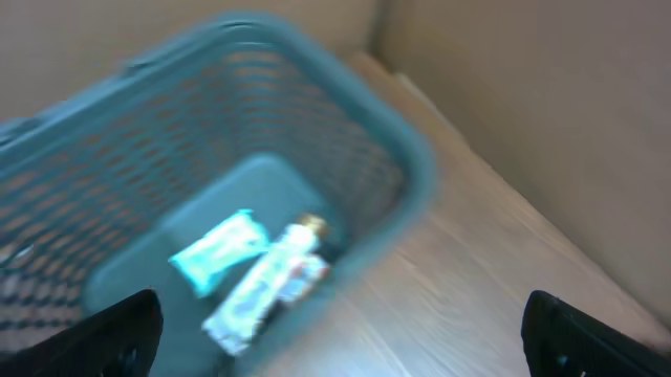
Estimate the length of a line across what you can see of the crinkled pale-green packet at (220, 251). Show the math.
True size ~ 12.5 cm
Edge pixels: (187, 278), (258, 223)
Apparent size = sqrt((258 - 187)**2 + (278 - 223)**2) = 90 px
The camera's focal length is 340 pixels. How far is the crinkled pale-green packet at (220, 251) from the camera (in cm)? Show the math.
Depth = focal length * true size / apparent size = 340 * 12.5 / 90 = 47.2 cm
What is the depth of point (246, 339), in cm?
44.1
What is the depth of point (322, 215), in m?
0.56
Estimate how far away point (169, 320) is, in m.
0.47
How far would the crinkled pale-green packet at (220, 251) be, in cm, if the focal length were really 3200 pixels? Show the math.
Depth = focal length * true size / apparent size = 3200 * 12.5 / 90 = 444.4 cm
